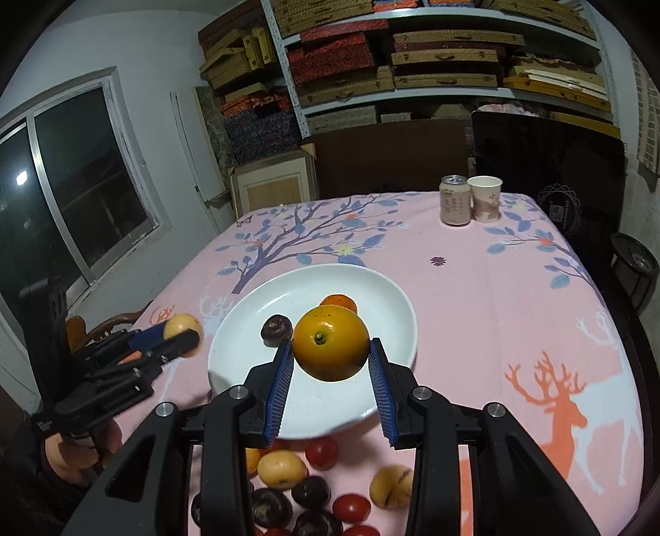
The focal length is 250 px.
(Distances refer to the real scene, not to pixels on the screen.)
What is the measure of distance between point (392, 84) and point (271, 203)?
99.9 centimetres

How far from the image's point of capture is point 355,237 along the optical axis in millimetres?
506

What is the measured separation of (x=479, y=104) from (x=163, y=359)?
152.4 centimetres

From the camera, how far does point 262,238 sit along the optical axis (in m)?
0.609

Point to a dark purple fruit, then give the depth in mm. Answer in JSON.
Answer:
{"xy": [275, 329], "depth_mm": 312}

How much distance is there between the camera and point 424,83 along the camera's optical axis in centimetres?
89.8

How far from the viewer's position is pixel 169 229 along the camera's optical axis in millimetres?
1286

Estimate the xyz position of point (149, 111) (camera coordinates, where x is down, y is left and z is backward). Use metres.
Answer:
(-0.995, 1.069, -0.940)

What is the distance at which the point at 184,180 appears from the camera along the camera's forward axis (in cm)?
130.1

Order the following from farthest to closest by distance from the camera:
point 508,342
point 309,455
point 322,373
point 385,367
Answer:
1. point 508,342
2. point 309,455
3. point 322,373
4. point 385,367

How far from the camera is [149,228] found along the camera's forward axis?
1218 millimetres

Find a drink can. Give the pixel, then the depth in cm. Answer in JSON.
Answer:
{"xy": [455, 201], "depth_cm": 42.6}

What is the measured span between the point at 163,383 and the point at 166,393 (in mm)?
22

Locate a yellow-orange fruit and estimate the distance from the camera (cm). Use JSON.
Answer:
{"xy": [331, 344], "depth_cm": 10.8}

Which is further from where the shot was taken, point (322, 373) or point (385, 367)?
point (322, 373)

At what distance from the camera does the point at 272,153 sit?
1455 millimetres

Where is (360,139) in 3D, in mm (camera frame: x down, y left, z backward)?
(-754, -152, -1193)

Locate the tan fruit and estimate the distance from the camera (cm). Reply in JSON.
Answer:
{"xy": [182, 326], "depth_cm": 18.9}

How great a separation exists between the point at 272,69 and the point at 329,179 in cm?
92.5

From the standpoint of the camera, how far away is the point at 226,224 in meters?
1.666

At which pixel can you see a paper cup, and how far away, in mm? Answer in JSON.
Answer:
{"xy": [486, 199], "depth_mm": 405}

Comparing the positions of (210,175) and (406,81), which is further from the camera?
(210,175)
